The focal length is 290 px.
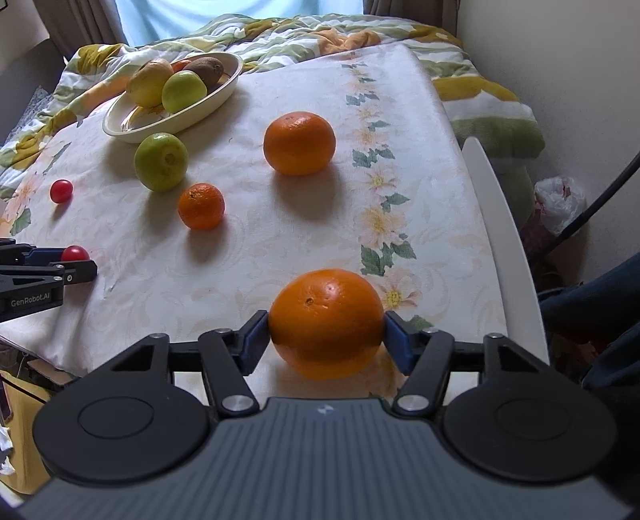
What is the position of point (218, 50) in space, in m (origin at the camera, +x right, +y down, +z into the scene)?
(-0.383, -0.711, 0.869)

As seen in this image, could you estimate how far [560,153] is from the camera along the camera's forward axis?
21.91 inches

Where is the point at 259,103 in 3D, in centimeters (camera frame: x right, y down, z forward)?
(-7.2, -16.0, 30.4)

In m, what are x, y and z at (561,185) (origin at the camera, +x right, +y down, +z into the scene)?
(0.566, -0.145, 0.533)

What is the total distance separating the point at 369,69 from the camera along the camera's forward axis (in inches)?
13.22

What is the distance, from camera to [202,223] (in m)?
0.203

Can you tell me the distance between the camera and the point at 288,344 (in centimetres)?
11.8

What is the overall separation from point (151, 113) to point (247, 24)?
989 millimetres

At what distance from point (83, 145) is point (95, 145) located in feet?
0.130

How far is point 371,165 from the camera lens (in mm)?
239

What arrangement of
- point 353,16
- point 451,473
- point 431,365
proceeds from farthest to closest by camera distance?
point 353,16 > point 431,365 > point 451,473

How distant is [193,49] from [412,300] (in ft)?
3.510

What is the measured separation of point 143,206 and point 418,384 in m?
0.263

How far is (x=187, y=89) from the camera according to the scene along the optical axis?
26.7 cm

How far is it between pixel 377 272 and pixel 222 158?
0.176 metres

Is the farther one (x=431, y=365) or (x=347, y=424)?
(x=431, y=365)

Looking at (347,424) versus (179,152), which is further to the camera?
(179,152)

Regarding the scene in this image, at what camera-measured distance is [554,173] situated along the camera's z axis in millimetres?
594

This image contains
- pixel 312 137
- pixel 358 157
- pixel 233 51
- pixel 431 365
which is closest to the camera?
pixel 431 365

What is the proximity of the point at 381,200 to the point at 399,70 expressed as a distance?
8.61 inches

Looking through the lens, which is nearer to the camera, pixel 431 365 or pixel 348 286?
pixel 431 365

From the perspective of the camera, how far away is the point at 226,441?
0.145 ft

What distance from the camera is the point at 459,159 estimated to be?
221 millimetres
